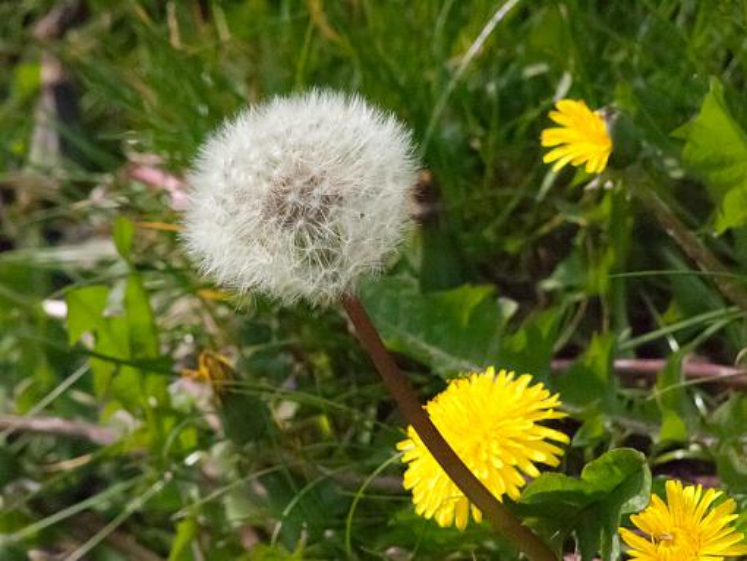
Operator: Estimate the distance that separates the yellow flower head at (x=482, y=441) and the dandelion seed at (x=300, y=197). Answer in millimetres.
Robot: 61mm
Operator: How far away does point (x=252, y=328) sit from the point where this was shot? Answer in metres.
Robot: 0.449m
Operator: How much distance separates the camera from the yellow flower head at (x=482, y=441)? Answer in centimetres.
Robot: 32.4cm
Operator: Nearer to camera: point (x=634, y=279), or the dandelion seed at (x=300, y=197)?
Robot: The dandelion seed at (x=300, y=197)
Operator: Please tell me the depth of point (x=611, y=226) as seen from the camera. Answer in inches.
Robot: 16.1in
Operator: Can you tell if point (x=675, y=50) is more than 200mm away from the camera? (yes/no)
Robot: Yes
